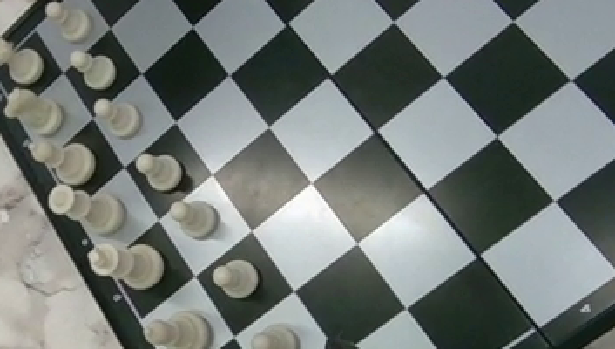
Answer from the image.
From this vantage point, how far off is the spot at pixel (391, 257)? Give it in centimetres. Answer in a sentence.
The distance between the lens and the spot at pixel (391, 257) is 29.9 cm.
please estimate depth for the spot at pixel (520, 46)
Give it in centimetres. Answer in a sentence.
Looking through the camera, the spot at pixel (520, 46) is about 30.5 cm away.
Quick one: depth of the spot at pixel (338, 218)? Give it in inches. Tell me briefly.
The depth of the spot at pixel (338, 218) is 12.1 in.
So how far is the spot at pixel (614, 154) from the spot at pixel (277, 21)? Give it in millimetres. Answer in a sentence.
The 3D distance between the spot at pixel (614, 154) and the spot at pixel (277, 21) comes to 142 mm.
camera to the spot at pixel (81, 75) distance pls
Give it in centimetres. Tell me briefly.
The spot at pixel (81, 75) sits 36.1 cm from the camera.
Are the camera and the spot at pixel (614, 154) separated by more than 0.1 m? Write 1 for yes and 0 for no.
1
